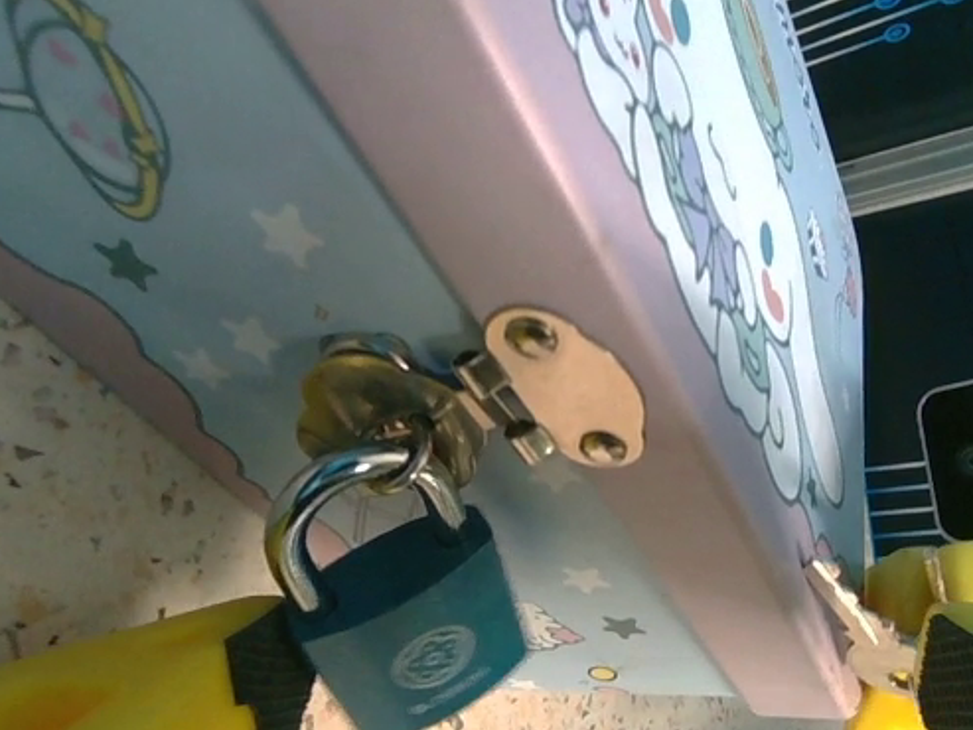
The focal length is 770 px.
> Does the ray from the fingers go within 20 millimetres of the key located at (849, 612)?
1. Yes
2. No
2. No
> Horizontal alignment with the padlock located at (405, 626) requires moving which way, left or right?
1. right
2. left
2. left
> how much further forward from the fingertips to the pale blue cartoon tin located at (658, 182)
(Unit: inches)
0.2 inches
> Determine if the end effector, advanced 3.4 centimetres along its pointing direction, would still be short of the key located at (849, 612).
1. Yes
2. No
2. No
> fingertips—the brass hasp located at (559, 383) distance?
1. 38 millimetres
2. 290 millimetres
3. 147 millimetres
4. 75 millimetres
1. 38 millimetres
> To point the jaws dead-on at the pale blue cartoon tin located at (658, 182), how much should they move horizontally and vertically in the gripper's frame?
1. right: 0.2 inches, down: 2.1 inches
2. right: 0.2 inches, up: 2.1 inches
2. right: 0.2 inches, up: 2.1 inches
